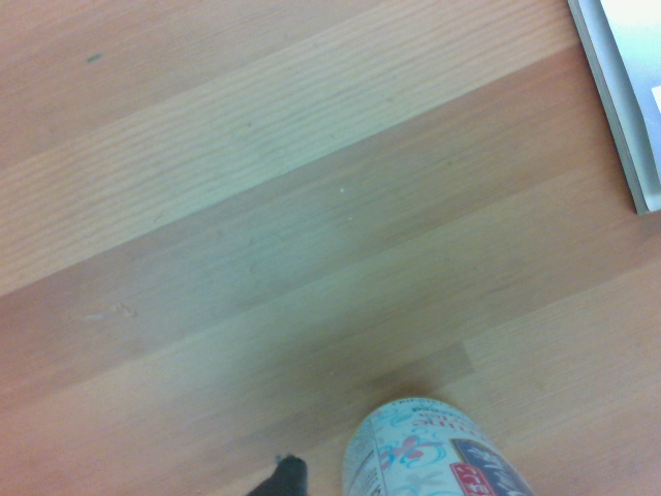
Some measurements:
1. Give the depth of the surface at (x=438, y=481) relative to the camera. (Unit: millimetres) Roughly is fine. Digits only.
151
2. Give the depth of the surface at (x=572, y=47) relative to the camera. (Unit: millimetres) Roughly is fine. Digits only.
242
3. Give the depth of the surface at (x=418, y=231) relative to the camera. (Unit: millimetres) Roughly is fine. Digits only.
241
4. Give the depth of the surface at (x=264, y=337) relative to the camera. (Unit: millimetres) Roughly is fine. Digits only.
241
